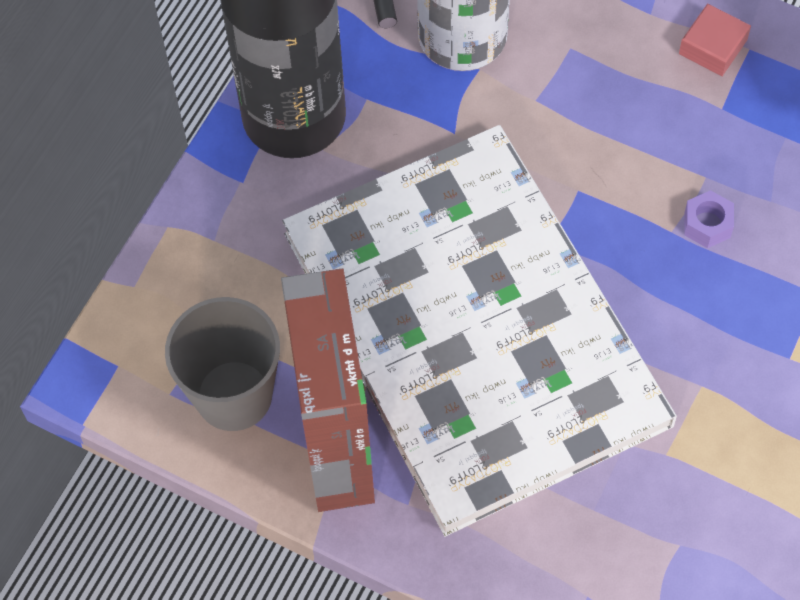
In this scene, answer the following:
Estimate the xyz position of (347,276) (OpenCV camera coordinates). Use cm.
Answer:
(-3.6, -1.6, 127.7)

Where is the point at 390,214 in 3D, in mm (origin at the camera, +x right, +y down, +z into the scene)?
(-7, -59, 1297)

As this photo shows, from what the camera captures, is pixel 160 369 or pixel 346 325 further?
pixel 160 369

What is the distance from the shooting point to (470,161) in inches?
51.76

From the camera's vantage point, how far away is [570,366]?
4.083ft

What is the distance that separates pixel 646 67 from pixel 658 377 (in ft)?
0.812

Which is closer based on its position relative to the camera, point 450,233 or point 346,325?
point 346,325

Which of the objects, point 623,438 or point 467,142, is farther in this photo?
point 467,142

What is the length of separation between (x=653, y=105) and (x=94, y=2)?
0.640 meters

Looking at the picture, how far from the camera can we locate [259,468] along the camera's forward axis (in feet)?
4.062

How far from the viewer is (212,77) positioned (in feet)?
8.188

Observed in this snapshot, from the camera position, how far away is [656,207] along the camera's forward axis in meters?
1.319

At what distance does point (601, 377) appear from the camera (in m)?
1.241

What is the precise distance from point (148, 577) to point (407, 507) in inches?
40.64

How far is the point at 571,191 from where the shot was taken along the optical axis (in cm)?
132.5

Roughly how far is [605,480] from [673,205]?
21.3 cm

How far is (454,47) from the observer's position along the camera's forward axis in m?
1.340
